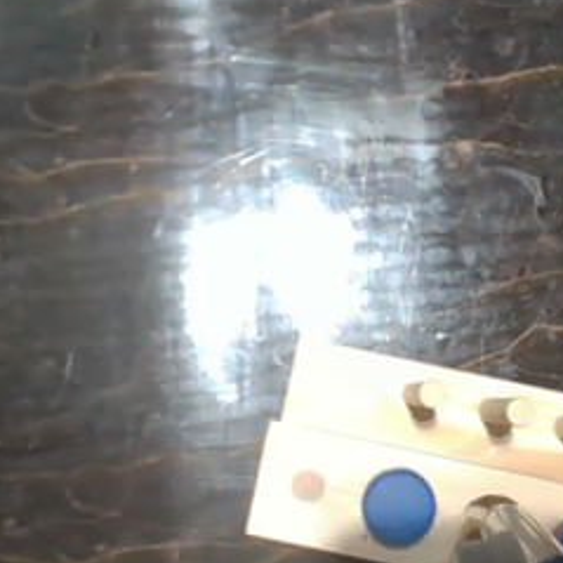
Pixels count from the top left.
the blue cap width estimate (m): 0.020
nearer to lens (the blue cap / the rack): blue cap
